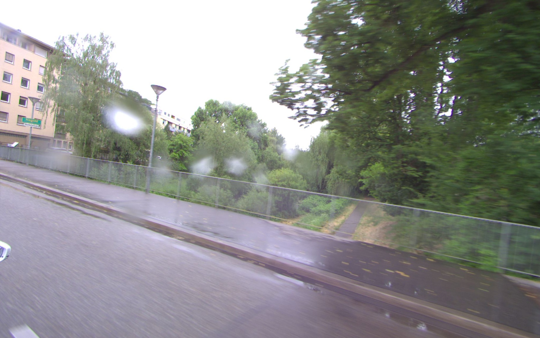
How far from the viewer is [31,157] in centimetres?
1757

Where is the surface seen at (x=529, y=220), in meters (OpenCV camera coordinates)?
(6.02, 0.98, 6.47)

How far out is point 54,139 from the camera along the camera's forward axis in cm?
5243

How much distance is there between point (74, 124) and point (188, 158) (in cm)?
3192

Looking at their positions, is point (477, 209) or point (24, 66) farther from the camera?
point (24, 66)

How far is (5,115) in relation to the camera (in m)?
42.0

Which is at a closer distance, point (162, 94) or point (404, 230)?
point (404, 230)

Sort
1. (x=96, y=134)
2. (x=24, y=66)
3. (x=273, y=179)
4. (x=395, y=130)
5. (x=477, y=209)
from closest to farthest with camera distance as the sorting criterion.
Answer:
(x=477, y=209) < (x=395, y=130) < (x=273, y=179) < (x=96, y=134) < (x=24, y=66)

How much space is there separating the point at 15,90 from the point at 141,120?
17972 mm

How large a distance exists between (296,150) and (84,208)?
161ft

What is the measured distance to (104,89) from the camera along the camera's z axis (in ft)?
131

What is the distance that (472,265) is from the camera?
22.2 ft

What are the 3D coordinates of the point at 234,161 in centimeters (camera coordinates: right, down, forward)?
(-642, -256, 4907)

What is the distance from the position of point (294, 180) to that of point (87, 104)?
29622 mm

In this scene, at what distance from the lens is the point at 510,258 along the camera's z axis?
5817 millimetres

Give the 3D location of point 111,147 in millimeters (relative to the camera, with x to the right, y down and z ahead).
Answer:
(-24000, -4185, 41702)

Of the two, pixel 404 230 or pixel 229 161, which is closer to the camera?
pixel 404 230

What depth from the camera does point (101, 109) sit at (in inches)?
1491

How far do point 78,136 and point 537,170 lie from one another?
157ft

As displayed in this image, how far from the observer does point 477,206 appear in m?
7.72

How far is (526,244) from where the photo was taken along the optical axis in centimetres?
634

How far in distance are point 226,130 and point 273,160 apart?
84.3 feet

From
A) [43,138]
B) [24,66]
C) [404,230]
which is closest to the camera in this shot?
[404,230]
